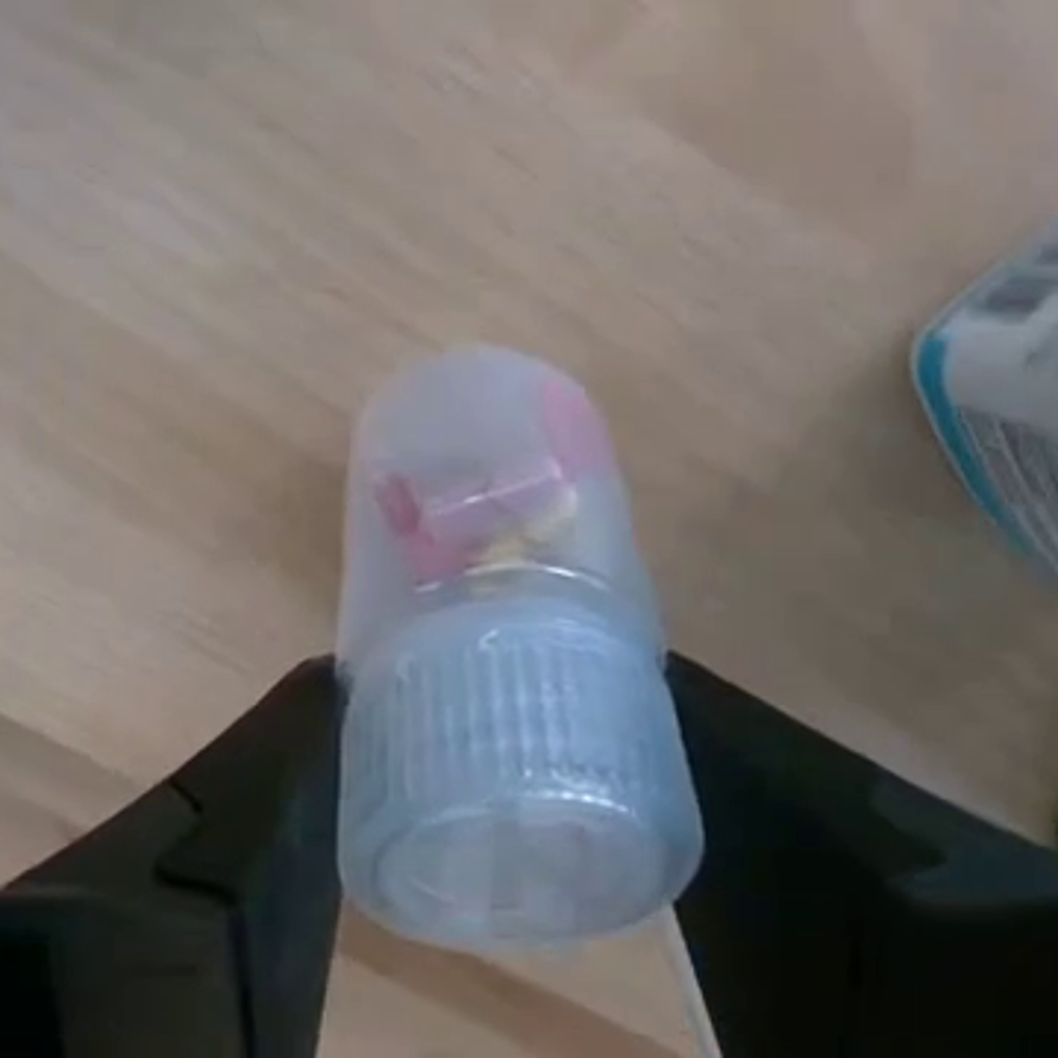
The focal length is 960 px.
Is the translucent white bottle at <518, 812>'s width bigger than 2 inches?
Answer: no
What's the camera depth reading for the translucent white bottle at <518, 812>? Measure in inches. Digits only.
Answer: 3.1
